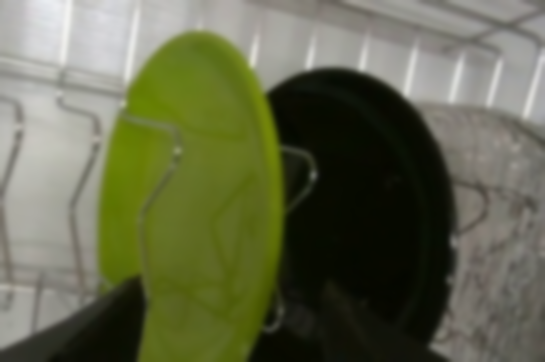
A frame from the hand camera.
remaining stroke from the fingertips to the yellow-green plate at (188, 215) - 4.9 cm.
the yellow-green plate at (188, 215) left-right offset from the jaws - Left 1.9 cm.
